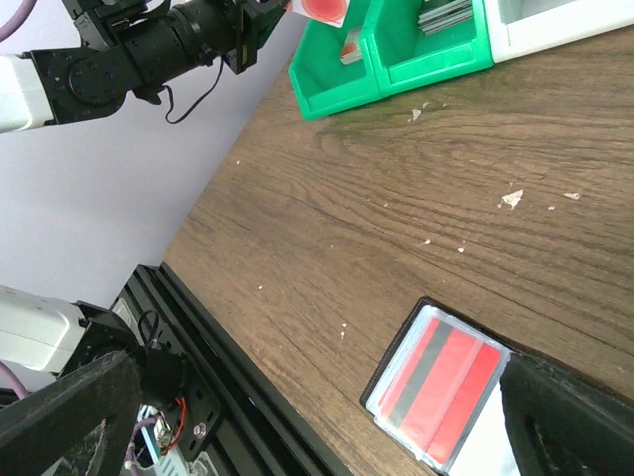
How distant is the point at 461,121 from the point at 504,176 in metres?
0.086

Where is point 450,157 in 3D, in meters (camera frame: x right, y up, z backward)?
(0.130, 0.078, -0.379)

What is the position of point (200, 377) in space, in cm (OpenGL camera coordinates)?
(-13.6, -16.2, -45.1)

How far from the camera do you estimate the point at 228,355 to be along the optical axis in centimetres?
45.6

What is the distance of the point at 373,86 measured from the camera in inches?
17.24

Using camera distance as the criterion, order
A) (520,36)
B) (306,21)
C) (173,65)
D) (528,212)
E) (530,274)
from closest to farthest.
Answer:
1. (530,274)
2. (528,212)
3. (520,36)
4. (173,65)
5. (306,21)

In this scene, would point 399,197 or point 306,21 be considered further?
point 306,21

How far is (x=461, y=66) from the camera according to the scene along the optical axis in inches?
14.85

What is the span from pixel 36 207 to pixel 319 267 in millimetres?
475

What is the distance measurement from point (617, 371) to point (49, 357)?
446mm

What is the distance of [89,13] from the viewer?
13.02 inches

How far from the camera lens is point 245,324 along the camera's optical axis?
18.11 inches

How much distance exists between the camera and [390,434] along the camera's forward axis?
0.284 metres

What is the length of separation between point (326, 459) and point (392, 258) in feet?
0.601

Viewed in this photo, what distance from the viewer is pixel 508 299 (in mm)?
289

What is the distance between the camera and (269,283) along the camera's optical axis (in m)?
0.464

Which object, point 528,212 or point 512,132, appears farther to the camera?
point 512,132

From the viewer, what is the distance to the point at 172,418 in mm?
444

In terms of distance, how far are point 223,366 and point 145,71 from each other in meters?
0.326

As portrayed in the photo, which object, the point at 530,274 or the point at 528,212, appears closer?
the point at 530,274

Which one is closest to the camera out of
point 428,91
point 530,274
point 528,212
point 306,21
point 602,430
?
point 602,430

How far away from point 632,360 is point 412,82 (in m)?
0.311

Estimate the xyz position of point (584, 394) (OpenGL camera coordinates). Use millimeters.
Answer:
(48, -28, -70)
